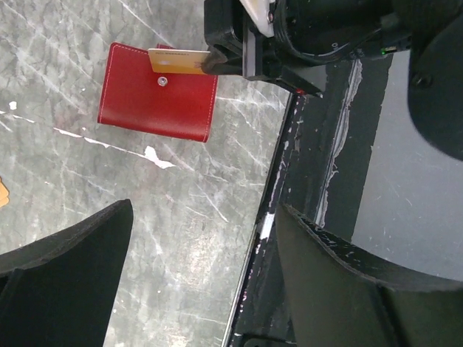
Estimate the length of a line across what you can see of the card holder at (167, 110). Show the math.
Actual size ~ 10.4 cm
Edge pixels: (104, 82), (213, 104)
Size in the image = sqrt((213 - 104)**2 + (104 - 82)**2) = 111 px
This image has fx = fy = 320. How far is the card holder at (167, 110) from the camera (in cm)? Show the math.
Depth = focal length * actual size / size in the image = 320 * 10.4 / 111 = 30.0 cm
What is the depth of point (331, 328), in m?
0.078
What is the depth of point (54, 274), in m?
0.079
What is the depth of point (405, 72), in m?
0.413
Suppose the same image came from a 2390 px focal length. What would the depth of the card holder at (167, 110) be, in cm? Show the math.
Depth = focal length * actual size / size in the image = 2390 * 10.4 / 111 = 223.9 cm
